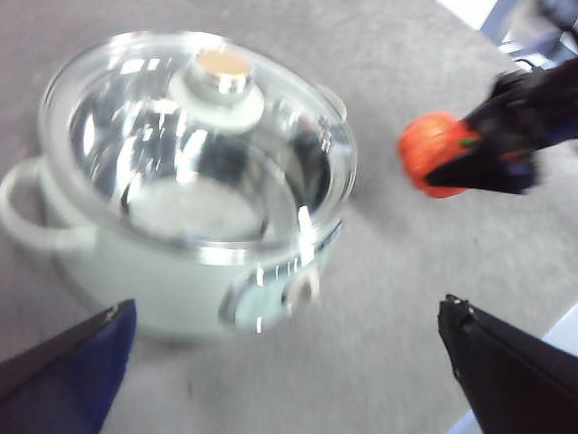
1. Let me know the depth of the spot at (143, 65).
The camera is 38.9 cm from the spot at (143, 65).
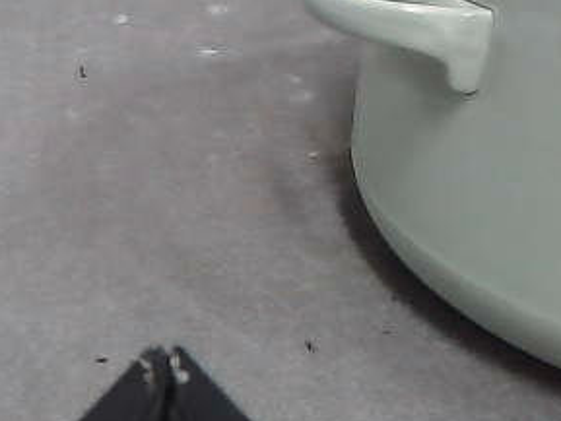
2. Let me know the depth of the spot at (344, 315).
The camera is 33.3 cm from the spot at (344, 315).
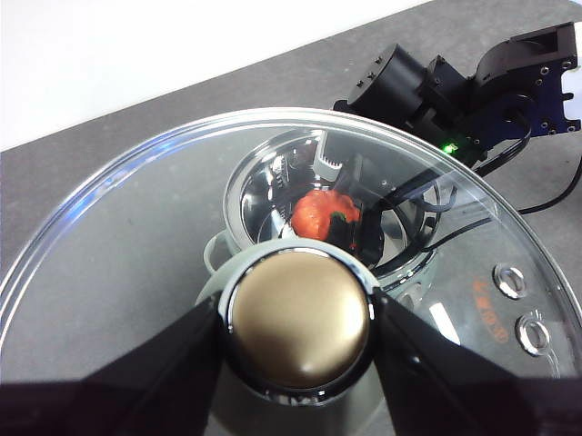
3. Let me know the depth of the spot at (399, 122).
The camera is 33.0 cm from the spot at (399, 122).
